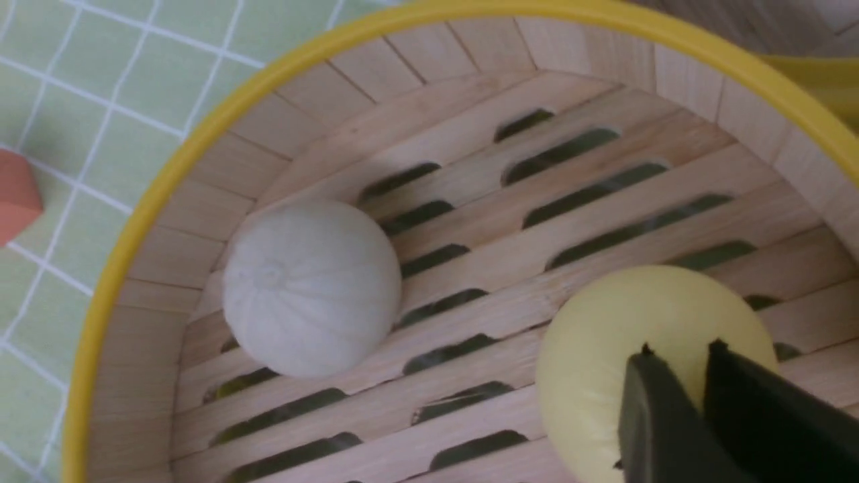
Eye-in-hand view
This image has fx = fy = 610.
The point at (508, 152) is three centimetres above the table.
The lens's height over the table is twenty centimetres.
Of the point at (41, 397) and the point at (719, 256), the point at (719, 256) is higher.
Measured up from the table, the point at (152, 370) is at five centimetres.
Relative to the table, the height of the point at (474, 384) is three centimetres.
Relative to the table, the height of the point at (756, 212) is three centimetres.
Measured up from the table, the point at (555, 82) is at three centimetres.
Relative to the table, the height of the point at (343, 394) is three centimetres.
